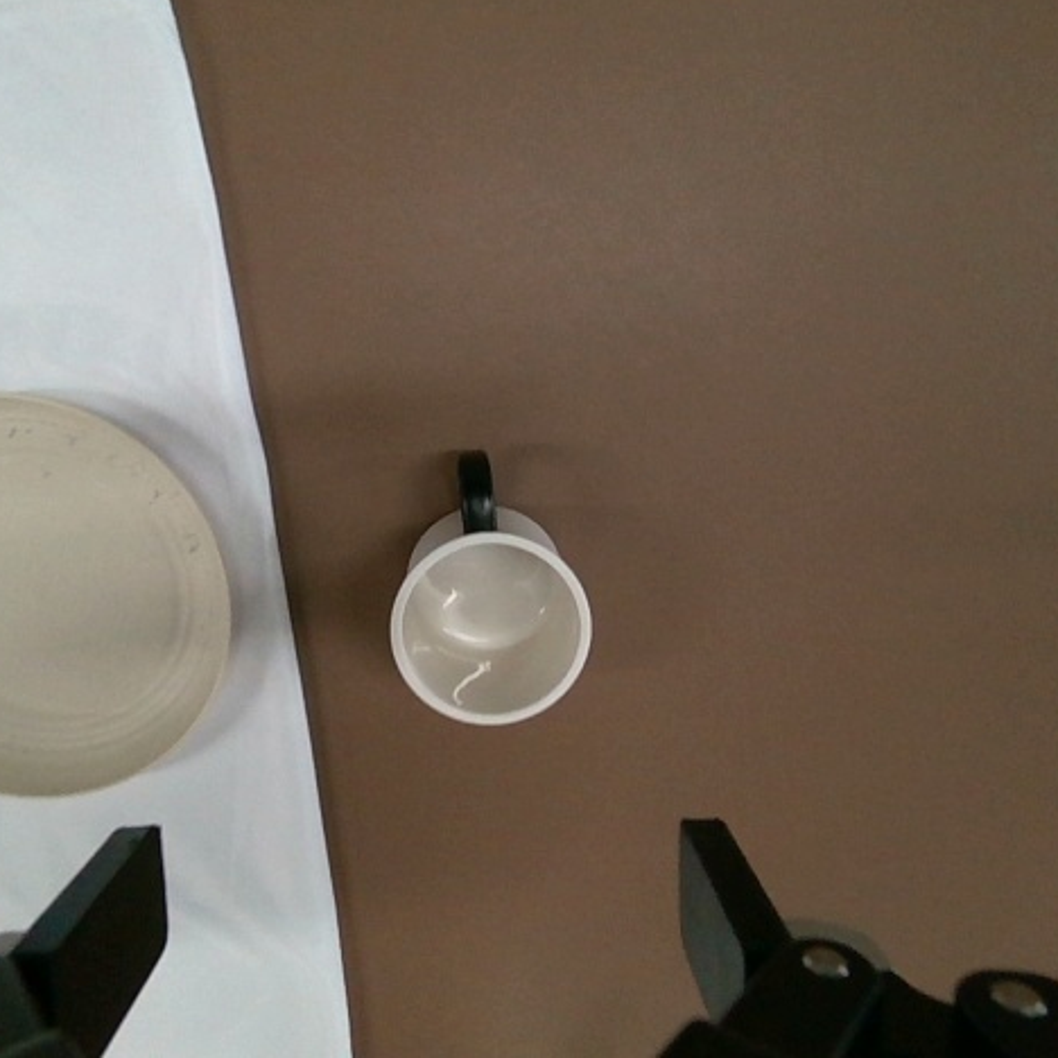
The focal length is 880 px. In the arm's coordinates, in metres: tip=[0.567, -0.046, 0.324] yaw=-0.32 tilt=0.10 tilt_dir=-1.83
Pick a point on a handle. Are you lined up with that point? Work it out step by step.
Handle: at (478, 487)
Spot straight below the gripper: (450, 500)
Gap right in the picture: about 0.015 m
Gap up in the picture: about 0.015 m
Picture right, in the arm's axes = (cos(yaw), sin(yaw)) = (cos(-0.32), sin(-0.32)) = (0.949, -0.315)
Picture up, in the arm's axes = (-sin(yaw), cos(yaw)) = (0.315, 0.949)
Move = gap right * picture right + gap up * picture up = 0.015 * (0.949, -0.315) + 0.015 * (0.315, 0.949) = (0.019, 0.010) m
New position = tip + move = (0.567, -0.046) + (0.019, 0.010) = (0.586, -0.036) m
Distance to move = sqrt(0.019^2 + 0.010^2) = 0.021 m
Lined up (within 0.02 m)? 0.021 >= 0.02, so no
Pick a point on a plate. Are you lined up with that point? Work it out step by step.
Plate: at (10, 570)
Spot straight below the gripper: (450, 500)
Gap right in the picture: about -0.243 m
Gap up in the picture: about -0.035 m
Picture right, in the arm's axes = (cos(yaw), sin(yaw)) = (cos(-0.32), sin(-0.32)) = (0.949, -0.315)
Picture up, in the arm's axes = (-sin(yaw), cos(yaw)) = (0.315, 0.949)
Move = gap right * picture right + gap up * picture up = -0.243 * (0.949, -0.315) + (-0.035) * (0.315, 0.949) = (-0.242, 0.043) m
New position = tip + move = (0.567, -0.046) + (-0.242, 0.043) = (0.325, -0.003) m
Distance to move = sqrt((-0.242)^2 + 0.043^2) = 0.246 m
Lined up (within 0.02 m)? 0.246 >= 0.02, so no
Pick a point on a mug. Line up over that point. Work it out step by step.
Mug: at (491, 611)
Spot straight below the gripper: (450, 500)
Gap right in the picture: about 0.021 m
Gap up in the picture: about -0.061 m
Picture right, in the arm's axes = (cos(yaw), sin(yaw)) = (cos(-0.32), sin(-0.32)) = (0.949, -0.315)
Picture up, in the arm's axes = (-sin(yaw), cos(yaw)) = (0.315, 0.949)
Move = gap right * picture right + gap up * picture up = 0.021 * (0.949, -0.315) + (-0.061) * (0.315, 0.949) = (0.001, -0.065) m
New position = tip + move = (0.567, -0.046) + (0.001, -0.065) = (0.568, -0.111) m
Distance to move = sqrt(0.001^2 + (-0.065)^2) = 0.065 m
Lined up before the move (within 0.02 m)? 0.065 >= 0.02, so no
